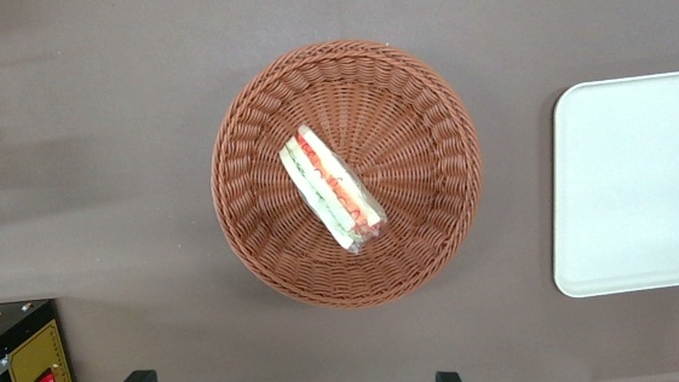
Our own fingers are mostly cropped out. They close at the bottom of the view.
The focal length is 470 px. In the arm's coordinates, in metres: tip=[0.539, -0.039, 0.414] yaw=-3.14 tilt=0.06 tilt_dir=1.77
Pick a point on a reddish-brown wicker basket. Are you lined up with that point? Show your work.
Reddish-brown wicker basket: at (378, 106)
Spot straight below the gripper: (317, 212)
Gap right in the image ≈ 0.069 m
Gap up in the image ≈ 0.105 m
Image right, in the arm's axes = (cos(yaw), sin(yaw)) = (cos(-3.14), sin(-3.14)) = (-1.000, -0.002)
Image up, in the arm's axes = (-sin(yaw), cos(yaw)) = (0.002, -1.000)
Move = gap right * image right + gap up * image up = 0.069 * (-1.000, -0.002) + 0.105 * (0.002, -1.000) = (-0.069, -0.105) m
Target = tip + move = (0.539, -0.039) + (-0.069, -0.105) = (0.470, -0.144) m
Length of the move = sqrt((-0.069)^2 + (-0.105)^2) = 0.126 m
Lined up (within 0.02 m)? 0.126 >= 0.02, so no
